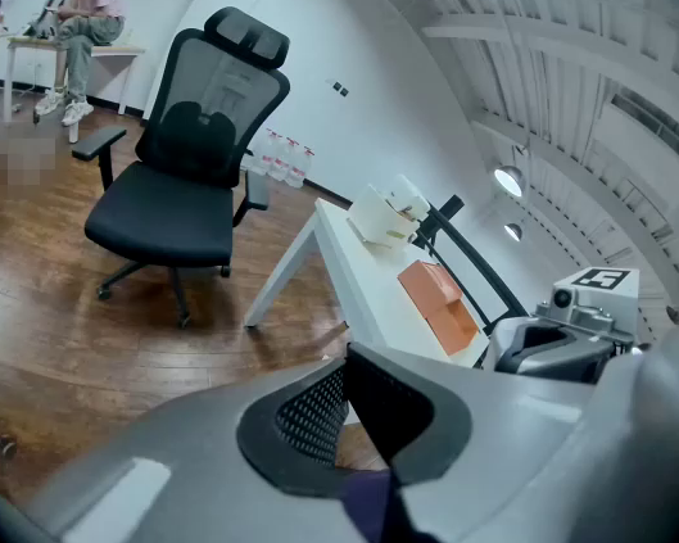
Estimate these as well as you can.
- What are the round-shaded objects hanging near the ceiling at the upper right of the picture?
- They are hanging ceiling lamps.
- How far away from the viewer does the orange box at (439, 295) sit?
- Relative to the camera, the orange box at (439, 295) sits at a depth of 471 millimetres.
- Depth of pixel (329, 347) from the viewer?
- Pixel (329, 347) appears at a camera distance of 1145 millimetres.
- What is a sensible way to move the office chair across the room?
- Roll it on its casters
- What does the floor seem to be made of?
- Wood or wood-look planks
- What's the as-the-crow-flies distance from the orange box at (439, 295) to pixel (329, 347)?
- The Euclidean distance from the orange box at (439, 295) to pixel (329, 347) measures 845 millimetres.
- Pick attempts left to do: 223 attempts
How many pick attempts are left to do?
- There are 223 attempts left to do.
